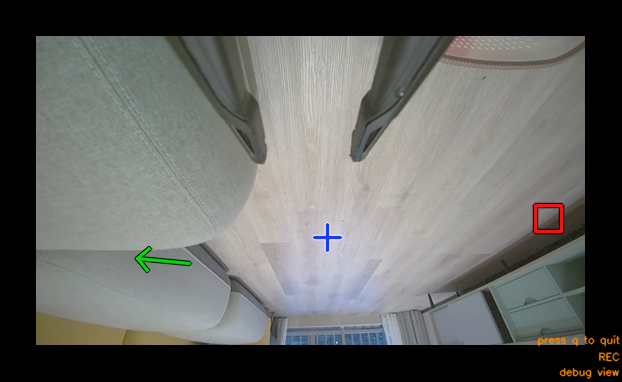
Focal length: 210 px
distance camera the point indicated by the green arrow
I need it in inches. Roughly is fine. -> 26 inches.
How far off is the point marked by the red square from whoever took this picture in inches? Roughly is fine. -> 43 inches.
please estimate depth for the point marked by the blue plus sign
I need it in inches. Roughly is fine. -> 46 inches.
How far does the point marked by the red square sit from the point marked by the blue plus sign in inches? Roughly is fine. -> 46 inches.
